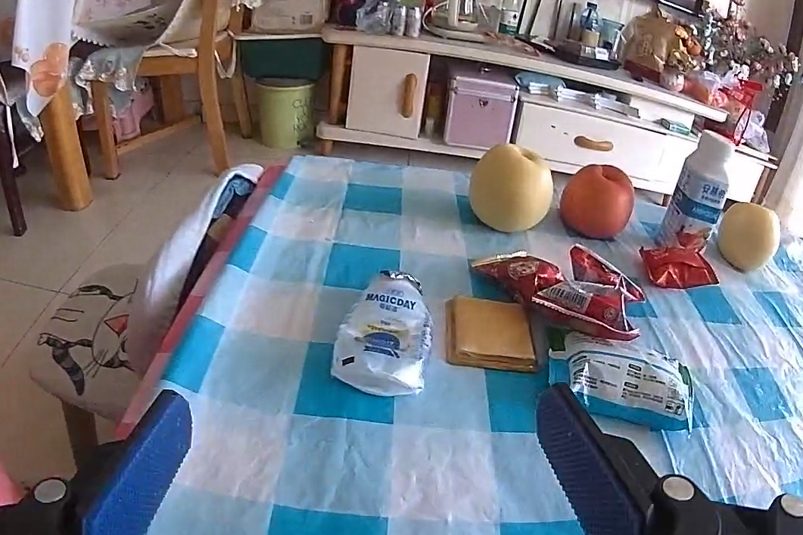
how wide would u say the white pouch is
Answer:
57 mm
